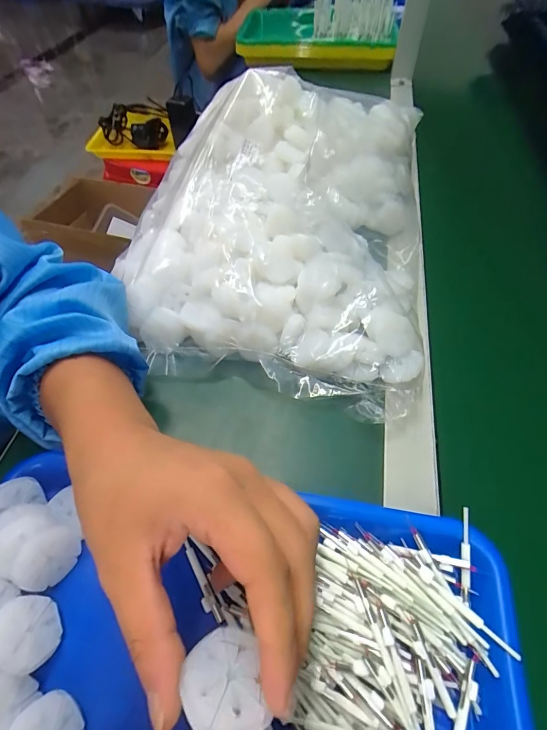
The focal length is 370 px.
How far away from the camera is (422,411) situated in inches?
12.14

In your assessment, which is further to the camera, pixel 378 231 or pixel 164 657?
pixel 378 231

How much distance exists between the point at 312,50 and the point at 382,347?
0.688 meters

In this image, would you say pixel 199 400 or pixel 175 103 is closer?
pixel 199 400

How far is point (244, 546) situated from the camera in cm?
15.2

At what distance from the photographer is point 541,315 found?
0.612 metres

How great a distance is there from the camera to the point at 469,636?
20.6 cm

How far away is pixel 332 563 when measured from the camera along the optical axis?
0.768 feet

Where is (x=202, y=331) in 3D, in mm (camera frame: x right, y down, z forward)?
(-64, -30, 335)

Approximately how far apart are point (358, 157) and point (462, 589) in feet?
1.461

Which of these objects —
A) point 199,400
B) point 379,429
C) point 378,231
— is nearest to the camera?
point 379,429

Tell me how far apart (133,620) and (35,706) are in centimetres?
10.0

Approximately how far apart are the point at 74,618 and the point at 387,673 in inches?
7.36

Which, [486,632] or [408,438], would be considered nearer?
[486,632]

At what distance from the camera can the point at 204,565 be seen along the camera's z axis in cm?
24.6

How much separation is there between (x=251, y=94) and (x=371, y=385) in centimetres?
36.2

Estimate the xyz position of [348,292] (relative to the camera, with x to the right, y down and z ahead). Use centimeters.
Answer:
(7.0, -6.8, 35.0)

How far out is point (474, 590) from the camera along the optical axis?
0.224 m

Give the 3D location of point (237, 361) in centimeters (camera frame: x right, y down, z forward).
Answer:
(-3.3, -0.3, 34.5)

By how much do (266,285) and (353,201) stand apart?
0.182 meters

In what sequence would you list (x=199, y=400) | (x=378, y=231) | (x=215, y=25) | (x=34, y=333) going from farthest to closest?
(x=215, y=25)
(x=378, y=231)
(x=199, y=400)
(x=34, y=333)

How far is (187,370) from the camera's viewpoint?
34.1cm

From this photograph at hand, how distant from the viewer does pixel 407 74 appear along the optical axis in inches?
25.36
